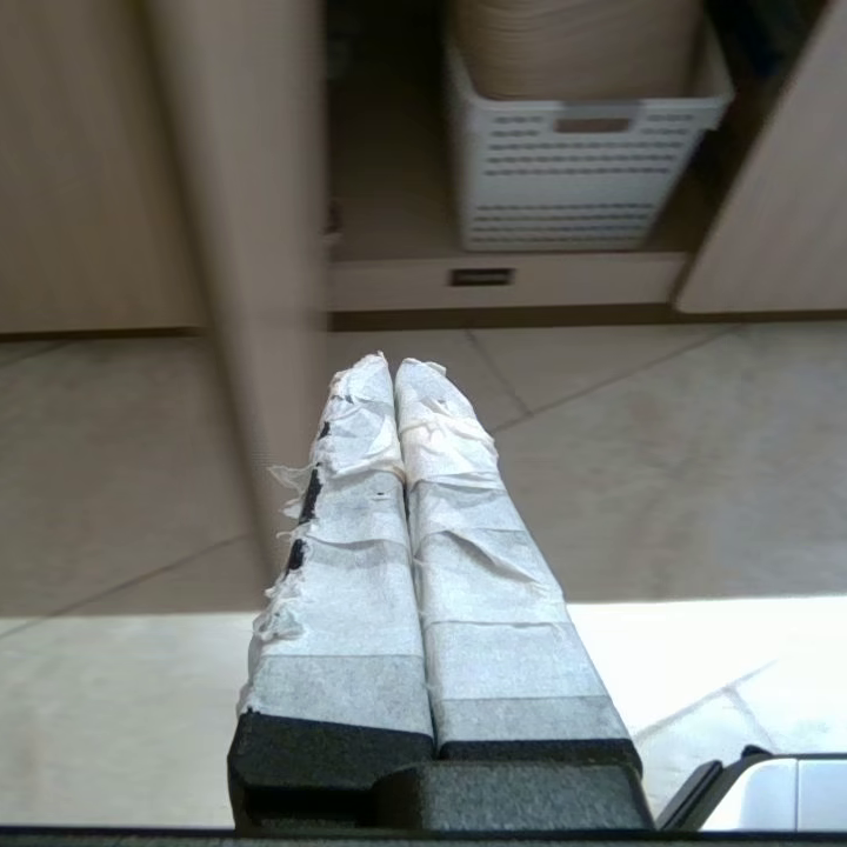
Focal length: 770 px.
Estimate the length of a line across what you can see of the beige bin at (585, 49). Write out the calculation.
Real size ≈ 23.5 cm
Edge pixels: (460, 49), (694, 49)
Size in pixels = 694 − 460 = 234 px
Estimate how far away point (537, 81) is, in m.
0.726
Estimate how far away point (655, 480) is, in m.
0.816
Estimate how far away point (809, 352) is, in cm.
90.4
